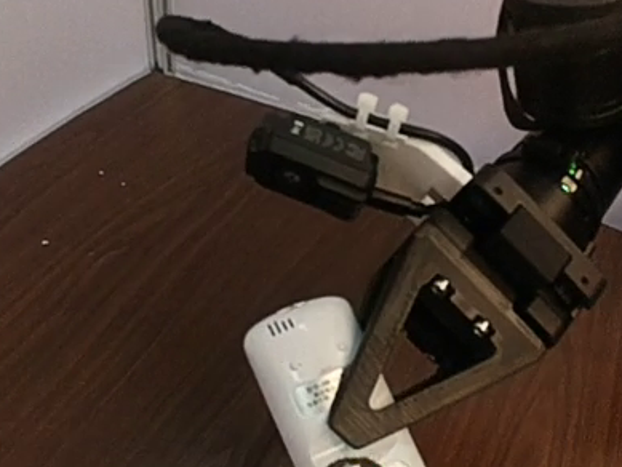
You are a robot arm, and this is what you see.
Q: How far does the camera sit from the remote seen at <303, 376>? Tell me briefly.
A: Depth: 19.0 centimeters.
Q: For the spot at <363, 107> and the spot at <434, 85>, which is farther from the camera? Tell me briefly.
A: It would be the spot at <434, 85>.
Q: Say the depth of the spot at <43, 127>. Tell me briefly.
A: That's 63.0 centimeters.
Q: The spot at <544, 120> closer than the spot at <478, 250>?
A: no
